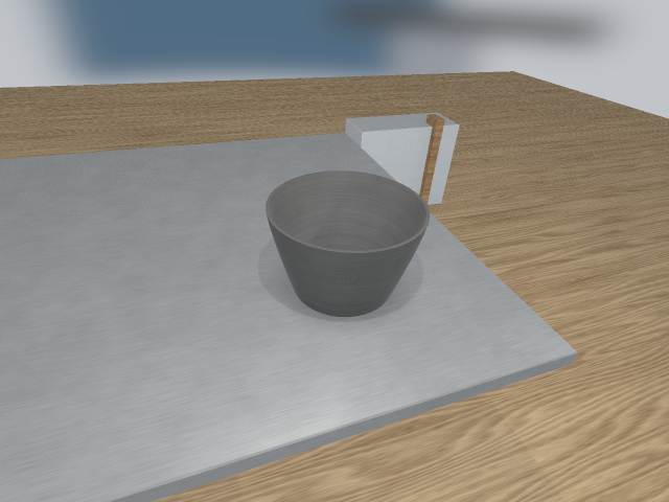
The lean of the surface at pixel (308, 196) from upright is 12 deg.
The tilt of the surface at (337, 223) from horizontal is 75 deg.
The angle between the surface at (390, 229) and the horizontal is 76 deg.
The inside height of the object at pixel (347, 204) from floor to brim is 14.2 centimeters.
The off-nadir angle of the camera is 54 deg.
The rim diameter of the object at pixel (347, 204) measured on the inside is 22.6 centimeters.
